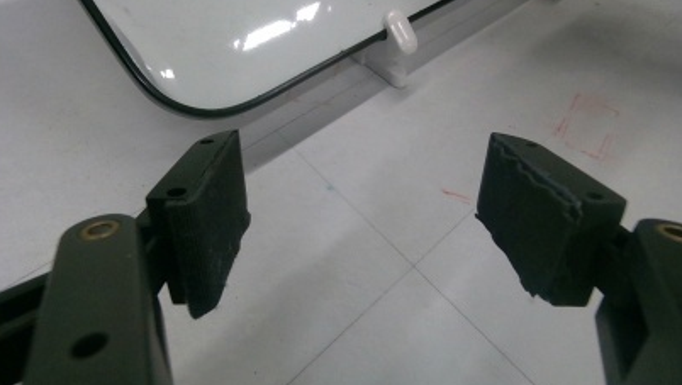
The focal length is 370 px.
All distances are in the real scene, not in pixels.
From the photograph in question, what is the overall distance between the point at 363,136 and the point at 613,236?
125mm

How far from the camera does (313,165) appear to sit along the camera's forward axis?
175mm

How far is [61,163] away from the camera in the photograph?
165 millimetres

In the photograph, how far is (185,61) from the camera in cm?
13.9

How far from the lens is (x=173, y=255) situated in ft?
0.264

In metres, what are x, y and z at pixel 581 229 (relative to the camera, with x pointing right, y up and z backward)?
(0.050, -0.008, -0.075)

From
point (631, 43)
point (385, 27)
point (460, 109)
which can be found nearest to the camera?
point (385, 27)

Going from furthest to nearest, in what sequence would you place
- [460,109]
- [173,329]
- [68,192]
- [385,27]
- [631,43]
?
[631,43] > [460,109] > [385,27] > [68,192] > [173,329]

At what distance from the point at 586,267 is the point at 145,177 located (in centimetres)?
16.6

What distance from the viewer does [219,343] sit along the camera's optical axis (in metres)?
0.130

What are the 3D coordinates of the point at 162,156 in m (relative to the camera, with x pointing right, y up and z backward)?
(-0.083, 0.017, -0.171)

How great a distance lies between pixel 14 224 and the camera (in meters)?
0.148

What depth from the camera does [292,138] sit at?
0.183 m

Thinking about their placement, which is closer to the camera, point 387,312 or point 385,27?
point 387,312

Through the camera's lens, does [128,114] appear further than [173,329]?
Yes

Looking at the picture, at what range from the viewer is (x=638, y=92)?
0.222 metres

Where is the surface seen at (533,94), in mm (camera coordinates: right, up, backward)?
(113, 57, -214)

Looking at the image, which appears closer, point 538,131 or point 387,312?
point 387,312

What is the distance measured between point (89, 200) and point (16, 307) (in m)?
0.106

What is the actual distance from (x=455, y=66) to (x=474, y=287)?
5.37 inches

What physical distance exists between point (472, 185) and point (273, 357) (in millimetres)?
115

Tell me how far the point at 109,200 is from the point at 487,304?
0.534 ft

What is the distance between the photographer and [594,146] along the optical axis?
0.195 m
